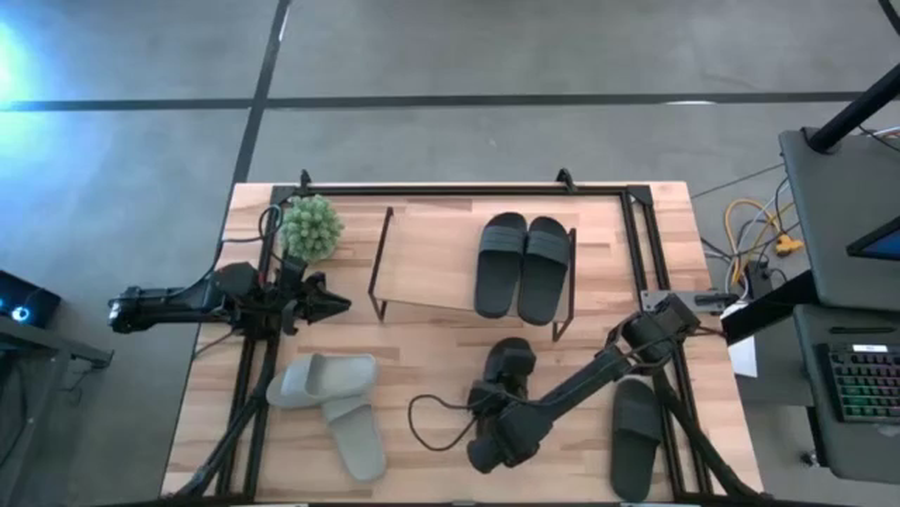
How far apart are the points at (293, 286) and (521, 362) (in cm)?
44.7
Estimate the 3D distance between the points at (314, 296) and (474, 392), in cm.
34.6
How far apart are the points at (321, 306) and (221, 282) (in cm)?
17.5
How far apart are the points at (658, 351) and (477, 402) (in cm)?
33.1
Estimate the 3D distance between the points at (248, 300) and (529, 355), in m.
0.526
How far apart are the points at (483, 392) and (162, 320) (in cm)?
67.7
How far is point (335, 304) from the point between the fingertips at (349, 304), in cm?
2.9
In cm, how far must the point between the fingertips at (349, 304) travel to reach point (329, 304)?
3.9
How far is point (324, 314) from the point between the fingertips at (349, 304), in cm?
5.0
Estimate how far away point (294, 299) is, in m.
0.794
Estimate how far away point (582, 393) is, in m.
0.668
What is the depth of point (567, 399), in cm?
67.6
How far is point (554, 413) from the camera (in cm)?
68.0
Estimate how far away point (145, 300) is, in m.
0.850
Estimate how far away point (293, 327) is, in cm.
77.8
